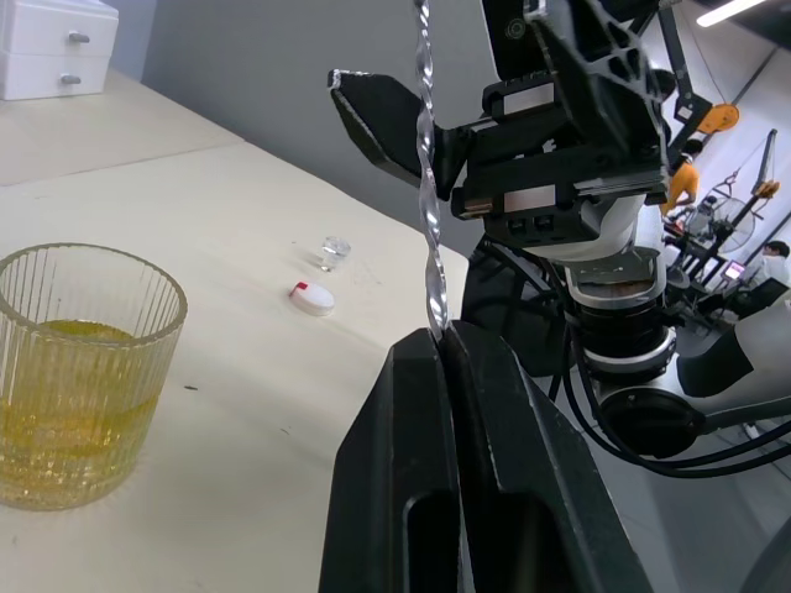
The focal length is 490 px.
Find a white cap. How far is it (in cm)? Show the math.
Position in the image: (312, 297)
Opposite edges: (293, 289), (333, 309)
Span in pixels = sqrt((333 - 293)**2 + (309 - 289)**2) = 45 px
Physical span ~ 3.9 cm
Distance = focal length * physical span / span in pixels = 490 * 3.9 / 45 = 42.5 cm
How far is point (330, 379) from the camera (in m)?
0.36
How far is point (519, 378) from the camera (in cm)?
7.2
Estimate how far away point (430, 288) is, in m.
0.10
